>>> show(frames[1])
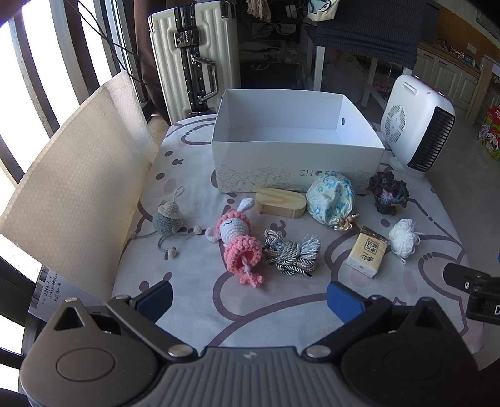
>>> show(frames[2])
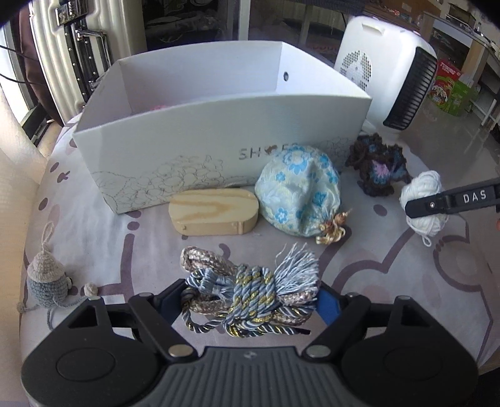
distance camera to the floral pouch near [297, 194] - 217 mm
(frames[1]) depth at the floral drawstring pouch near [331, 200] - 375 mm
